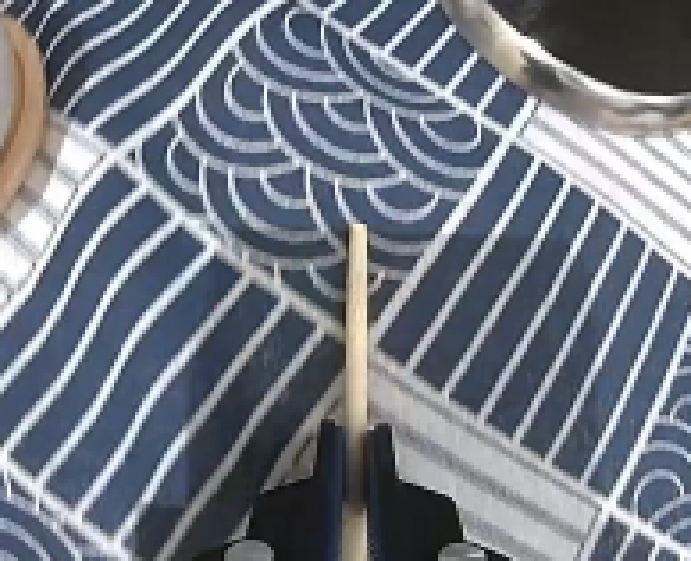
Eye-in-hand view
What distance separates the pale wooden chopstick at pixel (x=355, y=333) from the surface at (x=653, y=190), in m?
0.106
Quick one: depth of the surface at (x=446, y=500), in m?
0.092
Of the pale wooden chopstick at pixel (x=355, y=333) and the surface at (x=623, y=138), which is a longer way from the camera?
surface at (x=623, y=138)
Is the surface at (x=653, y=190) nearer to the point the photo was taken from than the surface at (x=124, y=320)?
no
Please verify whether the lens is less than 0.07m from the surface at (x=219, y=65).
no
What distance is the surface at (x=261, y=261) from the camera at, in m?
0.138
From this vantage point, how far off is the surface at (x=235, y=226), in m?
0.139
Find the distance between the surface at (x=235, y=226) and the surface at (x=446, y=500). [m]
0.080
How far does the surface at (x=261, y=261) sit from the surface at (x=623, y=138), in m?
0.119
